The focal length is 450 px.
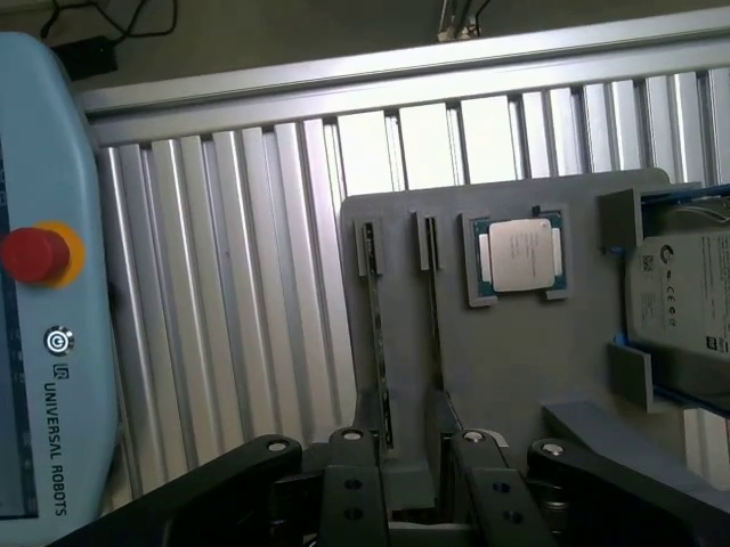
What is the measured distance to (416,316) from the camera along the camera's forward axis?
11.39 inches

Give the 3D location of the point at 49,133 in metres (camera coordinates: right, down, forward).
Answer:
(-0.180, -0.083, 0.254)

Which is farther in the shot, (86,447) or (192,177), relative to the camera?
(192,177)

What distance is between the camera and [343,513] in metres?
0.08

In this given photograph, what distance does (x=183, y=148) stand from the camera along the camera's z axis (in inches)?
11.75

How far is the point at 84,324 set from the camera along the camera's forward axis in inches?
10.18

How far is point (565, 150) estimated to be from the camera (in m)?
0.29

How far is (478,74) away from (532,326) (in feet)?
0.55

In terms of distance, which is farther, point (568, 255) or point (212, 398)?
point (212, 398)

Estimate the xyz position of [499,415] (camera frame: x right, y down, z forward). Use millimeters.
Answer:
(87, 88, 289)

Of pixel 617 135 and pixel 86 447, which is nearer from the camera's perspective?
pixel 86 447

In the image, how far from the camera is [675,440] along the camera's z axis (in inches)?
11.42

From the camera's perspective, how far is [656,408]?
24.9 centimetres

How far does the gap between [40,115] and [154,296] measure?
0.12 meters

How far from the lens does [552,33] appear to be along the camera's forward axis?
0.958ft

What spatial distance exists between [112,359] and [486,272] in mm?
233

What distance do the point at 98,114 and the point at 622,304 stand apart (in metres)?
0.37

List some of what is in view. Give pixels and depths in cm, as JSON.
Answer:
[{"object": "pale-blue teach pendant", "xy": [46, 341], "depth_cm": 25.9}, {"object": "red emergency-stop button", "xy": [32, 253], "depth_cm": 23.8}]
